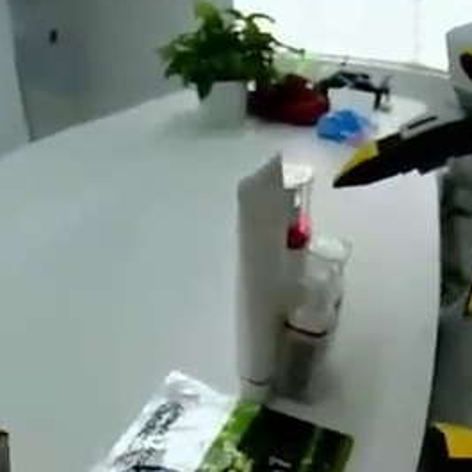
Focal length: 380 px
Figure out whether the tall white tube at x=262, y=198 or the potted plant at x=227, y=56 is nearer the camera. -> the tall white tube
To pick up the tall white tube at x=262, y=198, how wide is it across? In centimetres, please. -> about 2.6 cm
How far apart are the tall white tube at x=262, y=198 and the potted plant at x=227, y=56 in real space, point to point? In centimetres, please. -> about 85.9 cm
